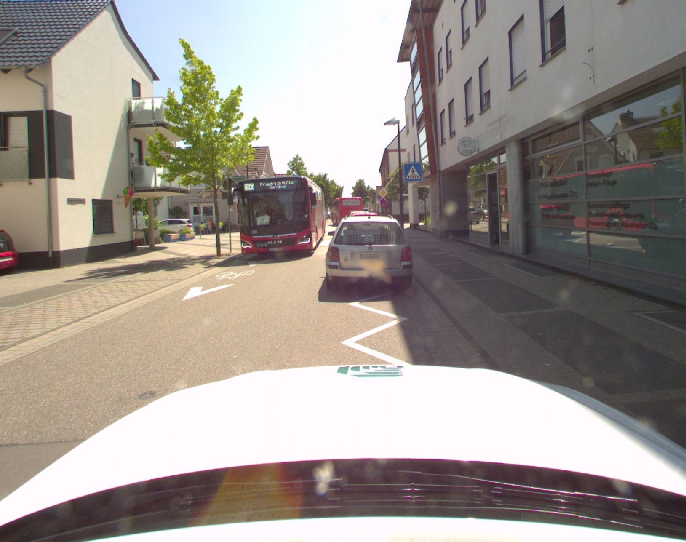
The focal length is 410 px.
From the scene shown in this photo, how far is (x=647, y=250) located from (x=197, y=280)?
961 cm

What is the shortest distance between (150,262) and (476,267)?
11975 millimetres

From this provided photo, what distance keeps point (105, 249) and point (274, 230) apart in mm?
7608

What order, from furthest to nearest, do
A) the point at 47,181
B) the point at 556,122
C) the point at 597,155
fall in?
the point at 47,181, the point at 556,122, the point at 597,155

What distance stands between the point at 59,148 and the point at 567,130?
16.1 metres

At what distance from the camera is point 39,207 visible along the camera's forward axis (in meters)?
14.3

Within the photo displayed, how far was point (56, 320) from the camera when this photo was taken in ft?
23.2

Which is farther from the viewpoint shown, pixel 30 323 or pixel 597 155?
pixel 597 155

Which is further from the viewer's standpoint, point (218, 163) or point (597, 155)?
point (218, 163)

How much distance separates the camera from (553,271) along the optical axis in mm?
8514

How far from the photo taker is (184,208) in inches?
1539

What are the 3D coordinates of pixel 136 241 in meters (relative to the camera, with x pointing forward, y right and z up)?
(19.85, -9.71, 1.49)

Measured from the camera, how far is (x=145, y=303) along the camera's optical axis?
8211 mm

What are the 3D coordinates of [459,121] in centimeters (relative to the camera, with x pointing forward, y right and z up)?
(1474, 446, 560)

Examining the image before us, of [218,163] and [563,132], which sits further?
[218,163]

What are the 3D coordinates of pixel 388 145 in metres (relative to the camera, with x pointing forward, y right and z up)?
(51.58, 6.08, 16.33)

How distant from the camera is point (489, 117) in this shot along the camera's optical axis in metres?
11.3

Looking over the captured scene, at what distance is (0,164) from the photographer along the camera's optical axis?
14.1 meters

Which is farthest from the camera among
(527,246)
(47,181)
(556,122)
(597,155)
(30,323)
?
(47,181)

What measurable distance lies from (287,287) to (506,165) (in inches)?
266

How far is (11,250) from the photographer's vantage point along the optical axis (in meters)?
13.4

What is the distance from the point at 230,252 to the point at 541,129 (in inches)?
526

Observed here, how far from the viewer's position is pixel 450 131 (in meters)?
16.4
